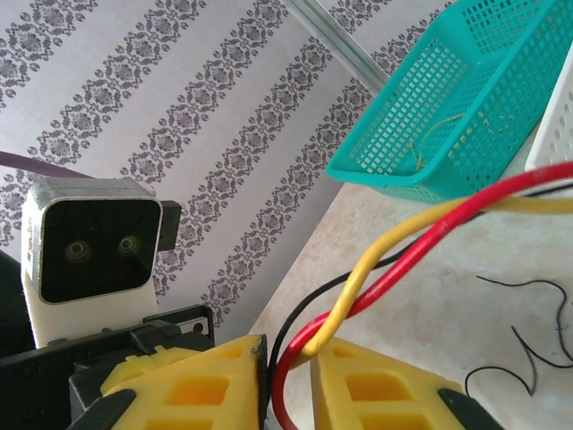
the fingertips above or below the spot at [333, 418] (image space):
above
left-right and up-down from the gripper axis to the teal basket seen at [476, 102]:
right: 0.189 m / up: 0.026 m
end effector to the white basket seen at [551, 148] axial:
0.215 m
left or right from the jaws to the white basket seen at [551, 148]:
right
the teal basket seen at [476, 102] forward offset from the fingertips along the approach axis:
0.291 m
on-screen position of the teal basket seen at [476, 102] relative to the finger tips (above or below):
above
